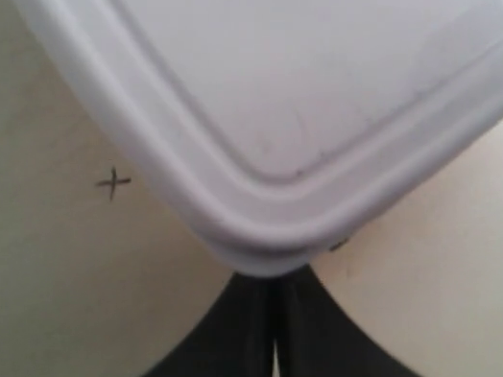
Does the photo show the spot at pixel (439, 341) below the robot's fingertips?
yes
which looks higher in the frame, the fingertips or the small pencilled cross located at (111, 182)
the small pencilled cross located at (111, 182)
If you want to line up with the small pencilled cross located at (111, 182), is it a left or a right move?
left
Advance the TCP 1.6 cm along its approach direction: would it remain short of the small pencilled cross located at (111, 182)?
yes
